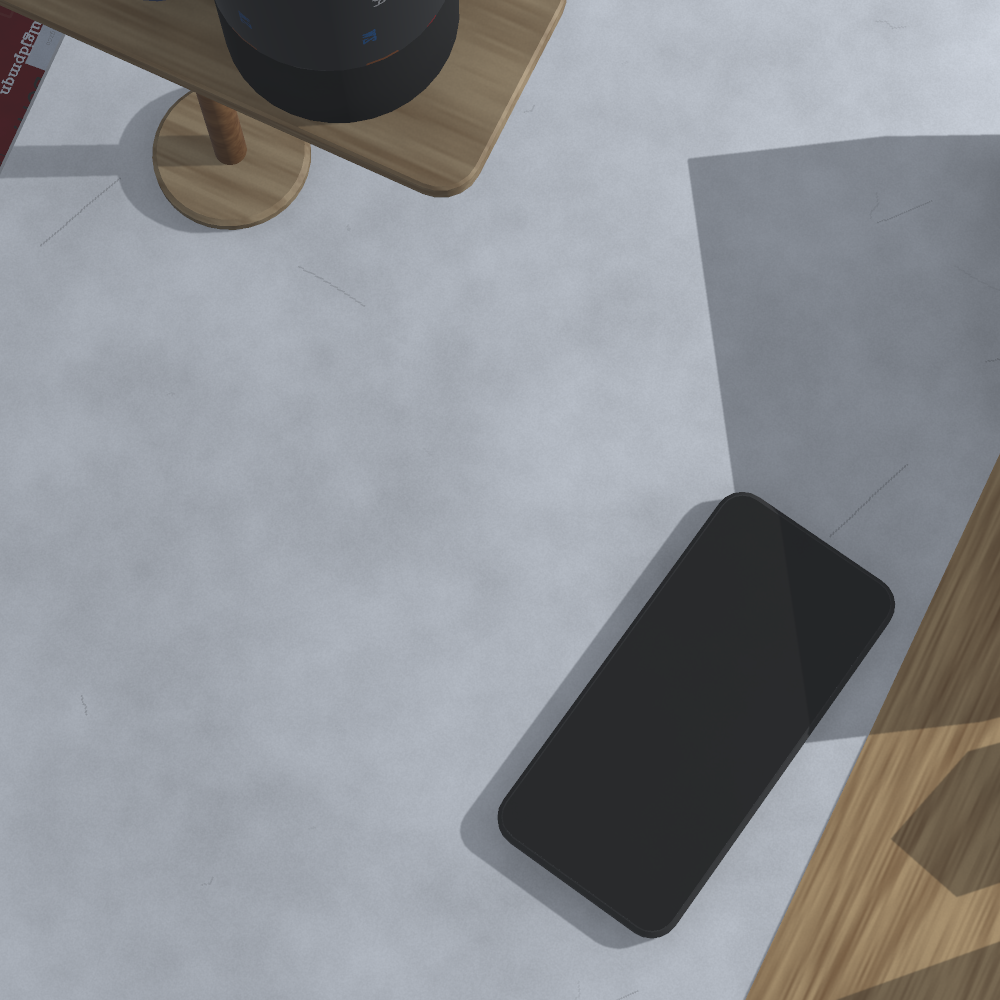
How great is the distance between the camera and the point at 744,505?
1012mm

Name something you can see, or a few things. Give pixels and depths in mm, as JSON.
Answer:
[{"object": "phone", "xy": [695, 714], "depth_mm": 991}]

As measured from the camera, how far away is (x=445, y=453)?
102.8 centimetres

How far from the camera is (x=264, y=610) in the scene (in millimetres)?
1013

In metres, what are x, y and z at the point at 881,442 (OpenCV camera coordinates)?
(0.145, -0.022, 1.026)

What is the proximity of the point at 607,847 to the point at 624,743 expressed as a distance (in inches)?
1.52

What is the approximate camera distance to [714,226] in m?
1.050

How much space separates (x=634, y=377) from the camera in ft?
3.393

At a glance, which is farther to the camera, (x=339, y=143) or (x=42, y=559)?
(x=42, y=559)

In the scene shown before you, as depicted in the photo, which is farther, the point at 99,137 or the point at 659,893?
the point at 99,137

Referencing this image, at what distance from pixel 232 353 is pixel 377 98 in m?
0.218

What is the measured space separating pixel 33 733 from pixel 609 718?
21.3 cm

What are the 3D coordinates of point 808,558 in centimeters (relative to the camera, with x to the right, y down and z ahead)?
(11.5, 2.2, 100.6)

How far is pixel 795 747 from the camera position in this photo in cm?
98.8

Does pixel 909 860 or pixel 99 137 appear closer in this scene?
pixel 909 860

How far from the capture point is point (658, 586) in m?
1.006

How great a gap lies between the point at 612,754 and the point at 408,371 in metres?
0.168

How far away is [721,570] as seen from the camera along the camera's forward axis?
100.5 centimetres
